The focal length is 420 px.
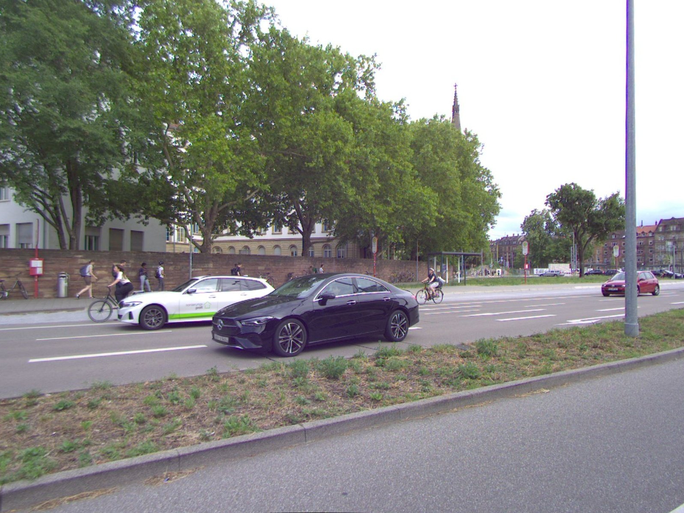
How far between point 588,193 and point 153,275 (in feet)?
156

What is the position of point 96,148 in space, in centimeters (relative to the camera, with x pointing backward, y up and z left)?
(-1651, 422, 993)

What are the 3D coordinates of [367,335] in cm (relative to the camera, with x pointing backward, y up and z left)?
(-926, -166, -55)

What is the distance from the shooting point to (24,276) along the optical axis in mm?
18766

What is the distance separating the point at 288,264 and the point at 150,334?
2121 cm

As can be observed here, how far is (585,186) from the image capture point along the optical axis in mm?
49624

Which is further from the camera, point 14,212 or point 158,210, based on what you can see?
point 14,212

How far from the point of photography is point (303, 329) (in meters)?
7.33

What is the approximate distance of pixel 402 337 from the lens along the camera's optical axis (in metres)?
9.04

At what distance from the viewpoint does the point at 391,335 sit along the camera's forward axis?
364 inches

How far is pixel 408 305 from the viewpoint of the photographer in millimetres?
9245

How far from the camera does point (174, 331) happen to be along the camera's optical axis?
10075mm

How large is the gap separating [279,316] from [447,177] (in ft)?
103

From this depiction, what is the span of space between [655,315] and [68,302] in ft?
64.9

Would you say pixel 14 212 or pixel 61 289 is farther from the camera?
pixel 14 212

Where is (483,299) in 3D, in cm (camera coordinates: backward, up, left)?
(-2102, -201, -691)

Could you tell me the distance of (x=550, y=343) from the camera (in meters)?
7.54

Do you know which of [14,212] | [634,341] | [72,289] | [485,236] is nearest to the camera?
[634,341]

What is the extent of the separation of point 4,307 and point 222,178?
30.7 feet

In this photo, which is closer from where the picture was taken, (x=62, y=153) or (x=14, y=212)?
(x=62, y=153)

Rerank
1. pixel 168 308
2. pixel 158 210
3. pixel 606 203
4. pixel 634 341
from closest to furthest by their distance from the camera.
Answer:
pixel 634 341, pixel 168 308, pixel 158 210, pixel 606 203

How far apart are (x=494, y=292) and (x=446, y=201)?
17.5 metres

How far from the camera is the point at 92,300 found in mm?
16993
